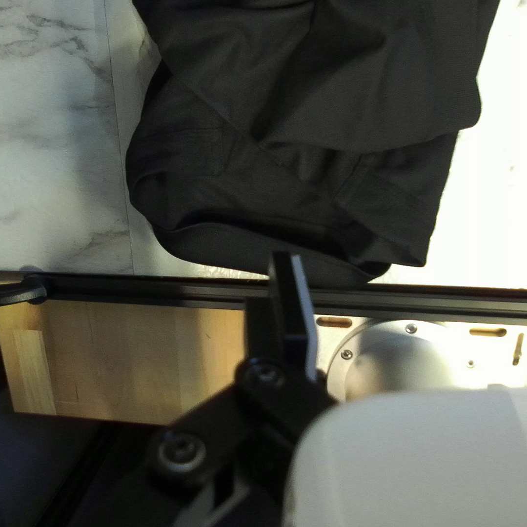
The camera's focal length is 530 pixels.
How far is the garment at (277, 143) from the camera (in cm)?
35.2
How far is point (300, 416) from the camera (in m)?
0.092
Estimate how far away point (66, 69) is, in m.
0.401
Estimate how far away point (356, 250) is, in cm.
36.7
